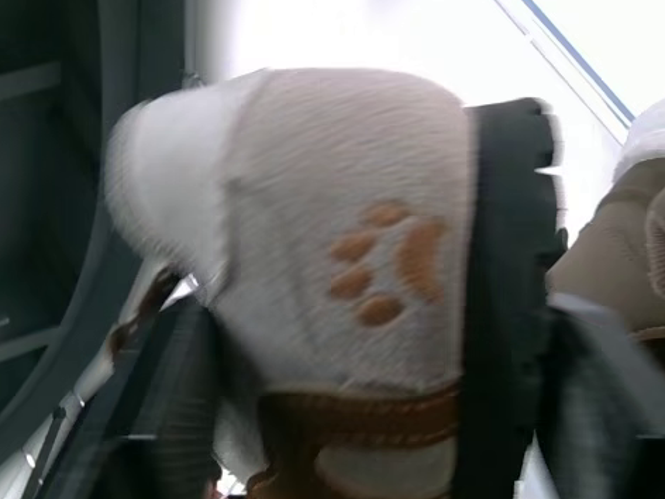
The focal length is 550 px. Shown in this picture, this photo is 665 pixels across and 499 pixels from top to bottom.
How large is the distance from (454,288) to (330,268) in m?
0.017

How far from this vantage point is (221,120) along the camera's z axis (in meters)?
0.083

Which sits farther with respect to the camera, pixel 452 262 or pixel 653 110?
pixel 653 110

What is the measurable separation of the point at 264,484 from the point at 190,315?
0.034 m

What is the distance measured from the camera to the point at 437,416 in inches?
3.05

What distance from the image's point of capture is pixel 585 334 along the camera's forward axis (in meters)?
0.076

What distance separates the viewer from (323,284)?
0.245 ft

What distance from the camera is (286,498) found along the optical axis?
0.093m

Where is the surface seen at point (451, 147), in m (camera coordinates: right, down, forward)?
(0.017, -0.015, 0.081)

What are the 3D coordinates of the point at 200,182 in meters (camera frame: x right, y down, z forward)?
(-0.020, -0.010, 0.083)

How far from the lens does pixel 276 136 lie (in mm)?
80

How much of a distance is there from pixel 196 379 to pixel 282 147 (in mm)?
35

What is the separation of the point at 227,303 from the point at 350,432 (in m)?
0.027

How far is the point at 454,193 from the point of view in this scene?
0.249 ft

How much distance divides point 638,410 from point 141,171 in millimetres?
81

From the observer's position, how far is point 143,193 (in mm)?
92

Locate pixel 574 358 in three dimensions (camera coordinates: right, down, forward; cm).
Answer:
(3.3, 1.5, 7.5)

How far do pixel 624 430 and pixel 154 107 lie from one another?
87 millimetres

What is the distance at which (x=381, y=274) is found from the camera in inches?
2.89

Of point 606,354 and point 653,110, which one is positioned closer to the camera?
point 606,354
